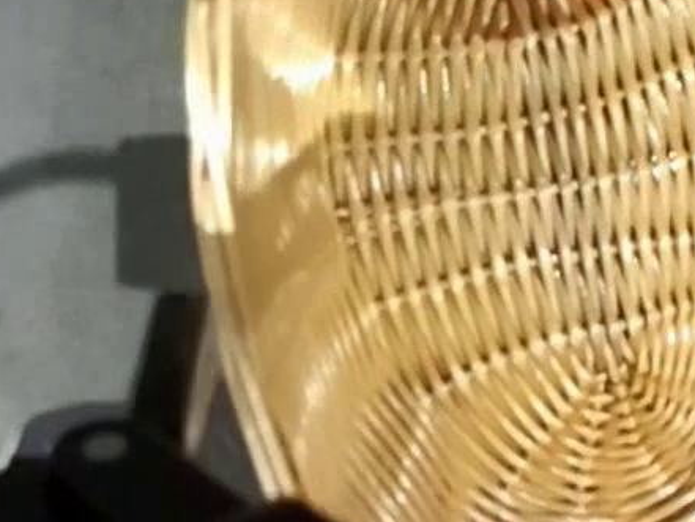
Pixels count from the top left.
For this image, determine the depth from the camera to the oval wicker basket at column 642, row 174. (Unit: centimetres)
I'd estimate 24.8 cm.
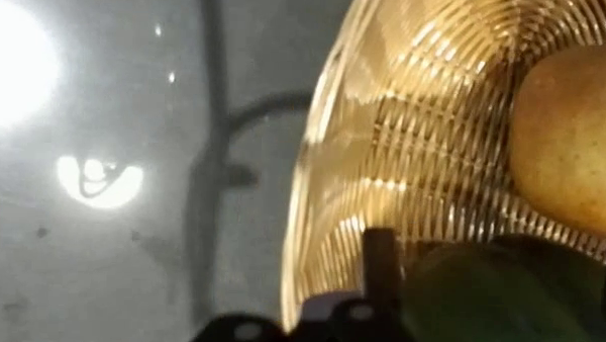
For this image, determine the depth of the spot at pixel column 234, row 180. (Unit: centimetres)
I'd estimate 27.9 cm.
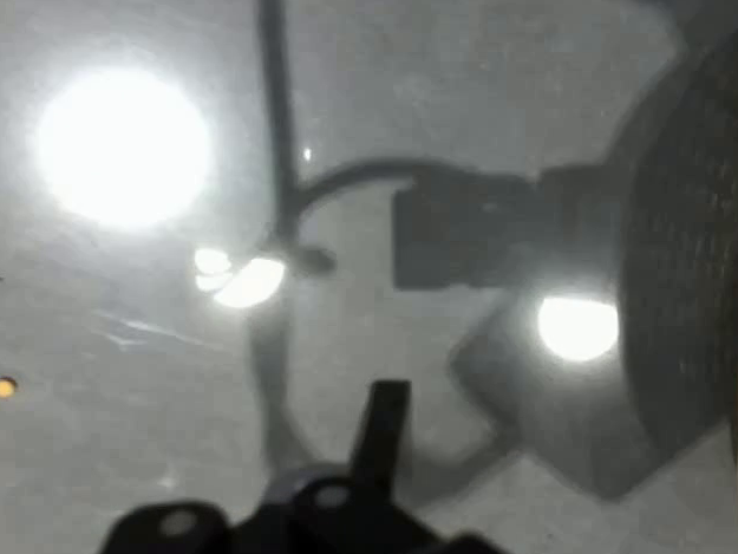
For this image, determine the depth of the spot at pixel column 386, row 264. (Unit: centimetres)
I'd estimate 25.7 cm.
